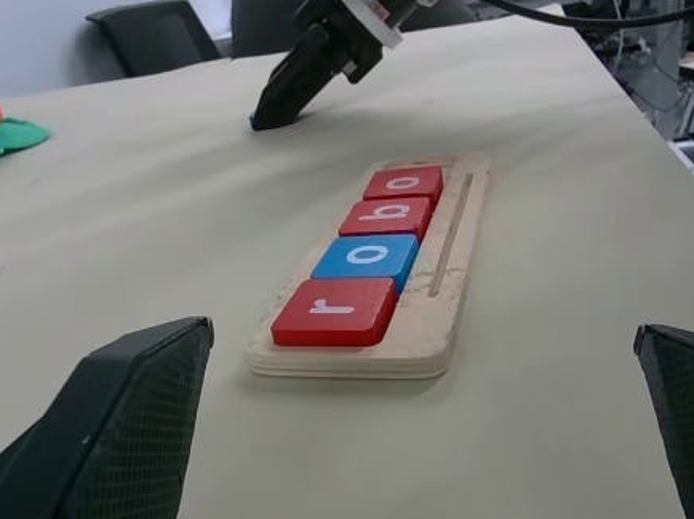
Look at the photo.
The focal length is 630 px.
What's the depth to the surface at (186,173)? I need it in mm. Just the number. 383
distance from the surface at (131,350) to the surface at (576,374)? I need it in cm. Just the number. 12.0
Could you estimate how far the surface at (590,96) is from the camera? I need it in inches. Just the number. 15.1
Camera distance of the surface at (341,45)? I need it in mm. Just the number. 411
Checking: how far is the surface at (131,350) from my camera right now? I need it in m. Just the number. 0.080
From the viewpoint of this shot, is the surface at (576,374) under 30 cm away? Yes
